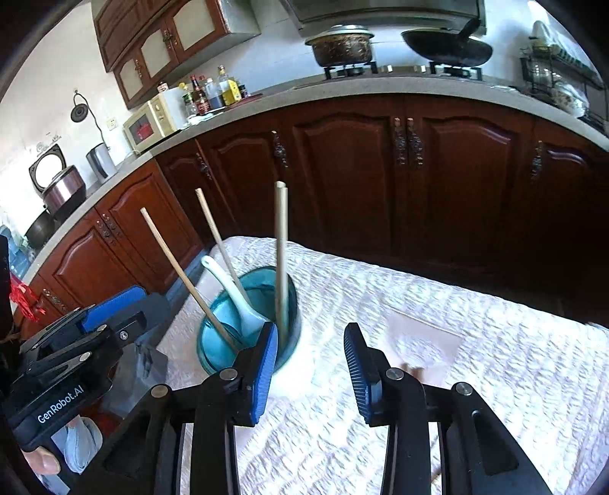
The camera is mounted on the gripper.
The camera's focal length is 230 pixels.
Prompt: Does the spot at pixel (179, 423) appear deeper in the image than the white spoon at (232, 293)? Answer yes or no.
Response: no

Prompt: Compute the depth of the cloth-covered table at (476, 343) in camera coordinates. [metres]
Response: 0.220m

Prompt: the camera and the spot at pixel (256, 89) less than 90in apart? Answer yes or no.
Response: yes

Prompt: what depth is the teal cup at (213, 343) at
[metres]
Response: 0.243m

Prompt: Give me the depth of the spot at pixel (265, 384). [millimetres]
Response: 89mm

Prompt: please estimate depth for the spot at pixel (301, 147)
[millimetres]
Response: 695mm

